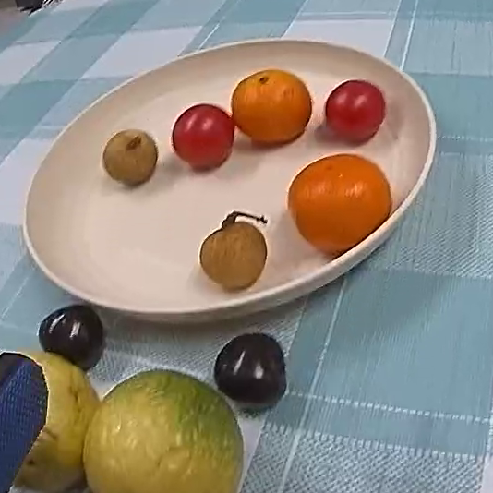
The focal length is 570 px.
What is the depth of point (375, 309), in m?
0.22
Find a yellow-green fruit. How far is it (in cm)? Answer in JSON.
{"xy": [162, 445], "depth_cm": 13.8}
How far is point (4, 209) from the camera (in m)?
0.31
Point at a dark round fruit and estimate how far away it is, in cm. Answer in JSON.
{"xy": [70, 332], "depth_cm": 20.3}
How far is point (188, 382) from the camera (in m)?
0.16
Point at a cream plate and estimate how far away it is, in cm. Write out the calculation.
Pixel: (122, 249)
Opposite edges: (24, 234), (435, 127)
Size in pixels = sqrt((435 - 24)^2 + (234 - 127)^2) = 425 px
Real size ≈ 19.4 cm
Depth = focal length * real size / size in pixels = 570 * 19.4 / 425 = 26.0 cm
